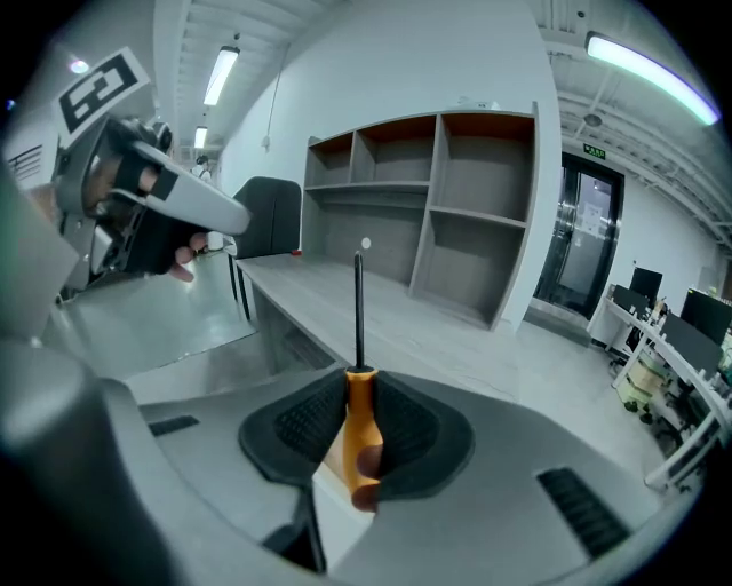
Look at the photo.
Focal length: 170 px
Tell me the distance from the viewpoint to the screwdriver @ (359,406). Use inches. 3.8 inches
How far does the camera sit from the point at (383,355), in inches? 11.4 inches
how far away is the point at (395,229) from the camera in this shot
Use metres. 0.648 metres
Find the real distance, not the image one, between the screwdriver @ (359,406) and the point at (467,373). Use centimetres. 25.3 centimetres
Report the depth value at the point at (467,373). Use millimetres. 257 millimetres
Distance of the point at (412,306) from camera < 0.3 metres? no
